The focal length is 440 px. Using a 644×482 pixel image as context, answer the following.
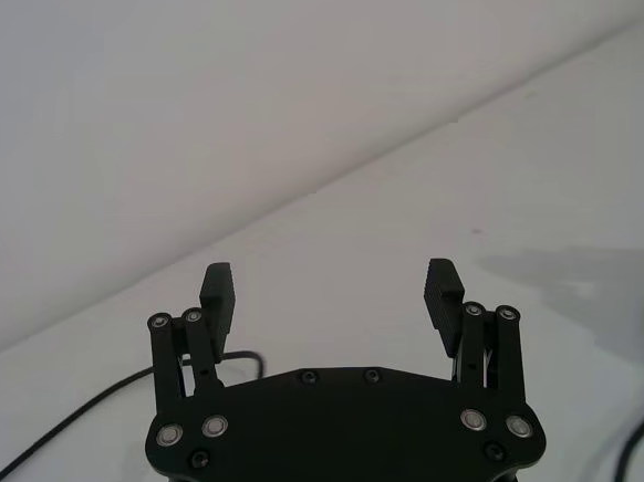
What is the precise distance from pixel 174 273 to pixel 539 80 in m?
0.575

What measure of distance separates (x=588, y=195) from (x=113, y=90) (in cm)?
43.1

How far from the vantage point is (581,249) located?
0.352m

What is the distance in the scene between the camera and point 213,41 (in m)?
0.400

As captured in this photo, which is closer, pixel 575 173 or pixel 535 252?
pixel 535 252

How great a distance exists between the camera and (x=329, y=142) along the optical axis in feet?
1.684

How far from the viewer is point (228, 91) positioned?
42.2cm

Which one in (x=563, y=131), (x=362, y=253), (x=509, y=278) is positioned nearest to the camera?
(x=509, y=278)

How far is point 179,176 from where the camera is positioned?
41.7 cm

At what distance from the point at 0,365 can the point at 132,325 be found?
118mm

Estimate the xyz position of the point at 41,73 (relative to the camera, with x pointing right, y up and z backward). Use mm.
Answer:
(-215, 128, -329)

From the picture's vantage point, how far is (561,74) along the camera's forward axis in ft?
2.067

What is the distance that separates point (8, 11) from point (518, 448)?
0.401 meters

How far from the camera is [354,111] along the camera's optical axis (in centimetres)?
52.2

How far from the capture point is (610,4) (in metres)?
0.704

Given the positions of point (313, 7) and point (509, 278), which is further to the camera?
point (313, 7)

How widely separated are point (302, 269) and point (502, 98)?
414mm

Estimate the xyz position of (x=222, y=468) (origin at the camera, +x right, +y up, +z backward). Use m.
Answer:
(-0.022, -0.051, -0.096)

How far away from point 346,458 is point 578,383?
23.2cm

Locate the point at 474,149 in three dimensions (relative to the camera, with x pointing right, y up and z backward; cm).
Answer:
(18.6, 11.1, -53.5)

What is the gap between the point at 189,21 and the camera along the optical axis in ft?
1.256

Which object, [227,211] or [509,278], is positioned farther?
[227,211]

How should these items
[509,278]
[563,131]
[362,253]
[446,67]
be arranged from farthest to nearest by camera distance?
1. [446,67]
2. [563,131]
3. [362,253]
4. [509,278]
